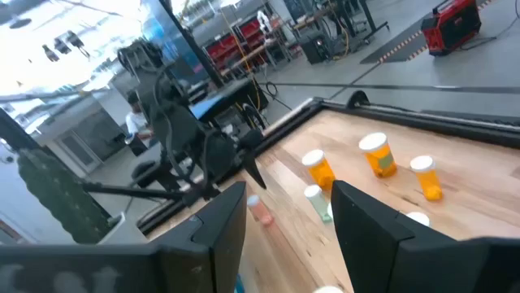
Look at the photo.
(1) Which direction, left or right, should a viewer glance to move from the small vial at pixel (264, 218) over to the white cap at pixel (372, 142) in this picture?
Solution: right
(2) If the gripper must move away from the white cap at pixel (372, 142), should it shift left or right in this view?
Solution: left
